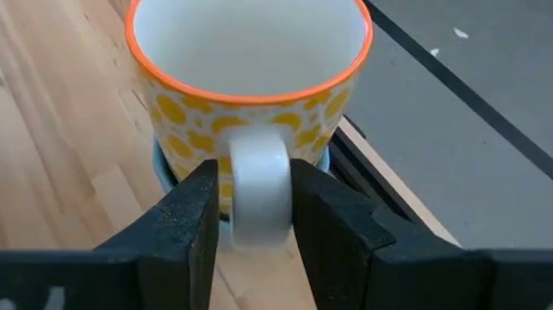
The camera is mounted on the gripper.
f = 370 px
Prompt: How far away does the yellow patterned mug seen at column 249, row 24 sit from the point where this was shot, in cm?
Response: Approximately 15.1 cm.

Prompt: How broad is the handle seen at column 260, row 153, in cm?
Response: Approximately 1.5 cm.

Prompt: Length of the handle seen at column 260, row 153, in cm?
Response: Approximately 3.3 cm.

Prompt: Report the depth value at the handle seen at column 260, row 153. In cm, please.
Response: Approximately 10.1 cm.

